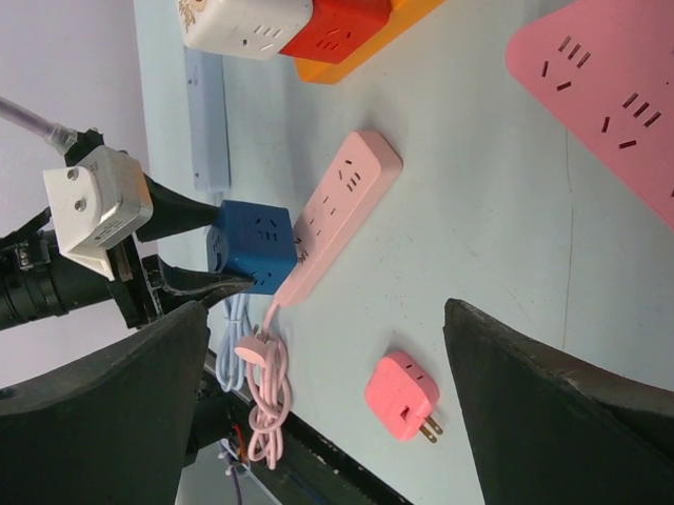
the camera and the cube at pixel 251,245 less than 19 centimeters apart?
no
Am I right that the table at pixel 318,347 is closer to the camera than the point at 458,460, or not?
no
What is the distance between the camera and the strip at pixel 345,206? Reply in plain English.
The distance between the lens and the strip at pixel 345,206 is 36.0 centimeters.
